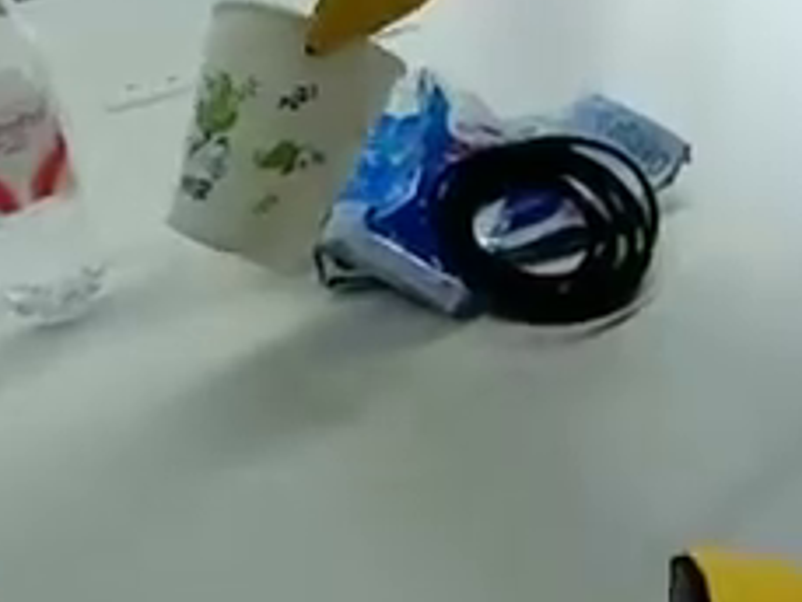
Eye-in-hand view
Question: Tell me how wide the paper cup @ (278,131) is. [cm] Answer in JSON.
Answer: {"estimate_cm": 6}

